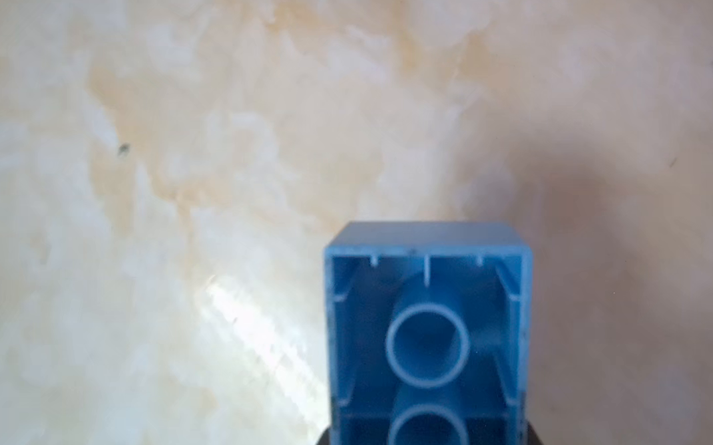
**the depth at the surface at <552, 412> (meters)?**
0.110m

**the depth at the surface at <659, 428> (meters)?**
0.102m

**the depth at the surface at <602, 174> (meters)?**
0.105m

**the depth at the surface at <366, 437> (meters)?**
0.086m

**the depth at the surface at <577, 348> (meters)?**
0.108m

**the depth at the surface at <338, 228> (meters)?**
0.128m

